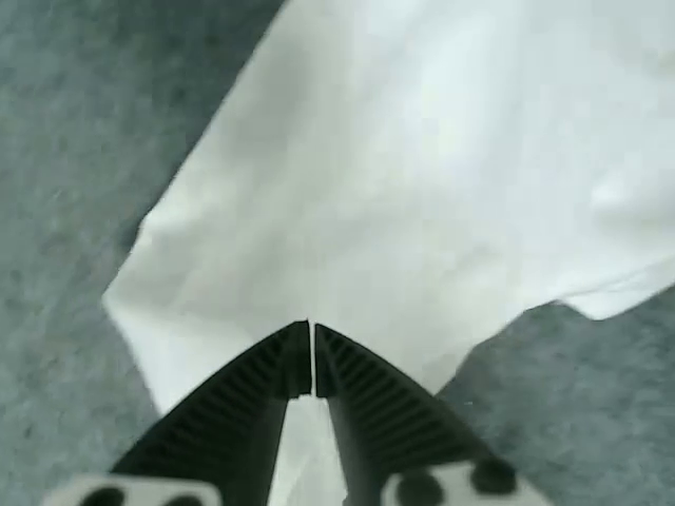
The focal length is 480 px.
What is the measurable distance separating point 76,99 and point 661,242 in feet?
0.785

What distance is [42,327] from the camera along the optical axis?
21.8cm

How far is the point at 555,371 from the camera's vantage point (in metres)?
0.206

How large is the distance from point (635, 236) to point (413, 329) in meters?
0.095

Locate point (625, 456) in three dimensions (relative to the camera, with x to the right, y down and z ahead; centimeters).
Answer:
(13.0, 9.1, 21.4)

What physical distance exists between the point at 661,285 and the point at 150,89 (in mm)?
219

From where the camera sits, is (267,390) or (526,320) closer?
(267,390)

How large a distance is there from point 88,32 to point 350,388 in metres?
0.171

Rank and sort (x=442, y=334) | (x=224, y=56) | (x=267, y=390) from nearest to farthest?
(x=267, y=390), (x=224, y=56), (x=442, y=334)

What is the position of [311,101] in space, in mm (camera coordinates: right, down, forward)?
(-9, -59, 185)

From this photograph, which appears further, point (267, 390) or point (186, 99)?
point (186, 99)

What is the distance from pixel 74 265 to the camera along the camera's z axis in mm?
209

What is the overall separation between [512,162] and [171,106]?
0.135m

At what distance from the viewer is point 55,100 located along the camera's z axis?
7.53 inches

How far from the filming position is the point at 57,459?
0.235 metres

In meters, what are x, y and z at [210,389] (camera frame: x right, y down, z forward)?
(-0.027, 0.029, 0.101)

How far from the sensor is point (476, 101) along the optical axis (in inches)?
7.10

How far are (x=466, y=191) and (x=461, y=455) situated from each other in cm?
12.5

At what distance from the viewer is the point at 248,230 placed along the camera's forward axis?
199mm

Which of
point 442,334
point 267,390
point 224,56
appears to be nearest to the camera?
point 267,390

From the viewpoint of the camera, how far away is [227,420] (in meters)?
0.093

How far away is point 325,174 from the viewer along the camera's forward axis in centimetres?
19.1
